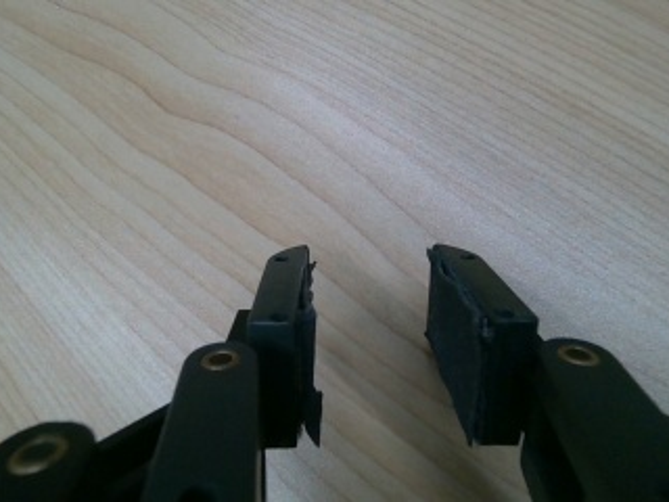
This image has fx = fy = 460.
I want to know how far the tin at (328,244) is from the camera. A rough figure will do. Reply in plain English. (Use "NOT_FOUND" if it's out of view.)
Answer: NOT_FOUND
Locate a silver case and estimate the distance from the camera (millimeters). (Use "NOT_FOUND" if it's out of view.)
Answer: NOT_FOUND
So how far is the table at (99,157) from the spot at (185,222)? A rough figure will do. Reply in plain English. (Use "NOT_FOUND" if it's out of view.)
Answer: The direct distance between the table at (99,157) and the spot at (185,222) works out to 40 mm.
What's the camera's distance to the spot at (118,132)? A rough figure will do. Reply in plain English.
Answer: The spot at (118,132) has a depth from the camera of 146 mm.
